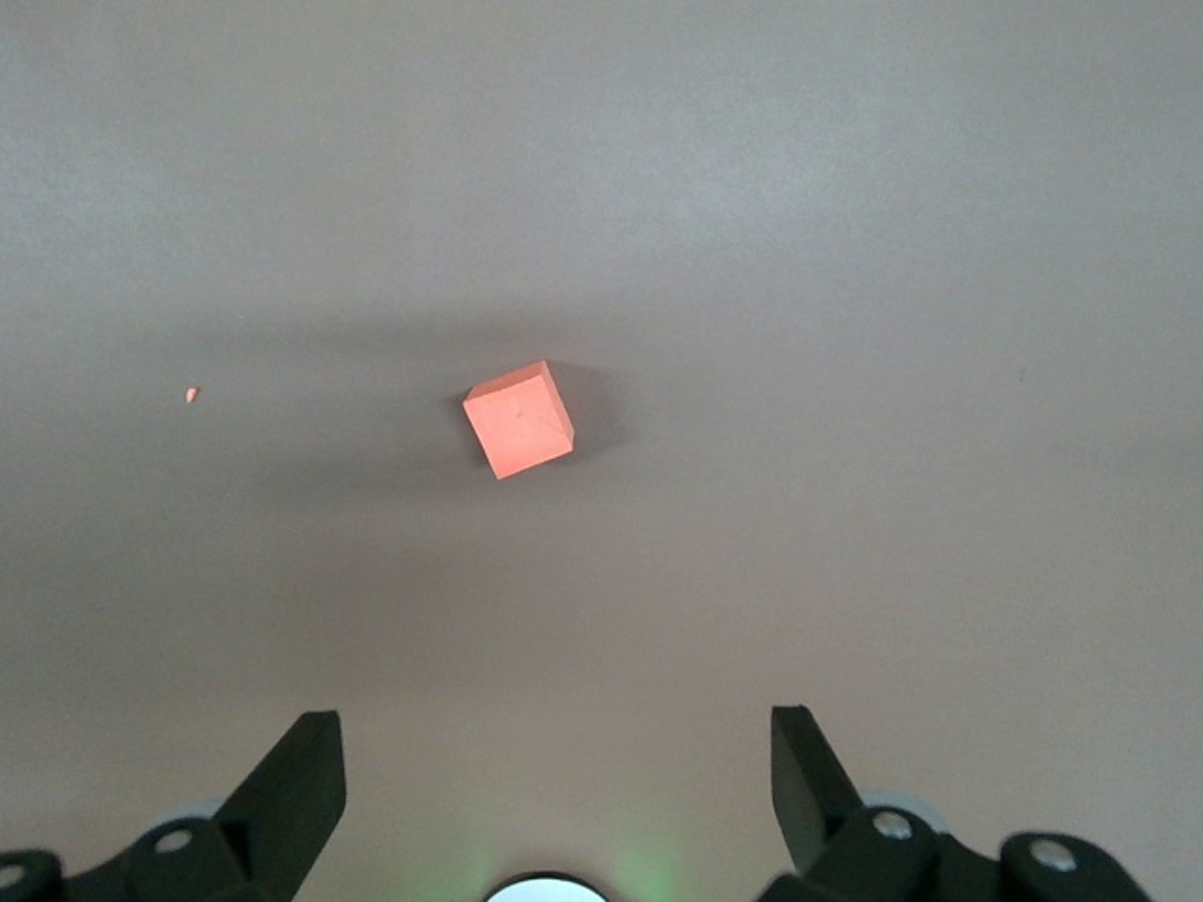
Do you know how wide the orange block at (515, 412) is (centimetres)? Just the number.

6

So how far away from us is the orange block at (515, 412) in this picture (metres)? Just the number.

0.52

